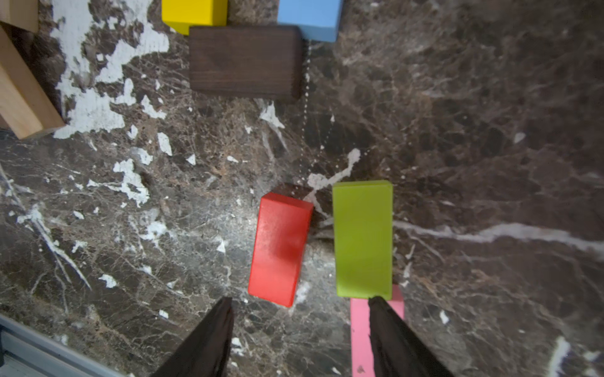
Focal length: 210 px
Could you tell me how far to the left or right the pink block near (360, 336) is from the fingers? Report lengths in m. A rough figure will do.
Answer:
0.03 meters to the right
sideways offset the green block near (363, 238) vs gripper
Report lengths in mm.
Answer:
33 millimeters to the right
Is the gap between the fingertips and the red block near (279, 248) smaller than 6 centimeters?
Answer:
yes
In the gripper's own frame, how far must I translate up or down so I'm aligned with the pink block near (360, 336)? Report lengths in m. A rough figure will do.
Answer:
0.04 meters down
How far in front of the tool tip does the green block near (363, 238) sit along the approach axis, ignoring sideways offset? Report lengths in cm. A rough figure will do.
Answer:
3 centimeters
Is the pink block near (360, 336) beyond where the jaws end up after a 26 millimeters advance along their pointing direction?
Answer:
no
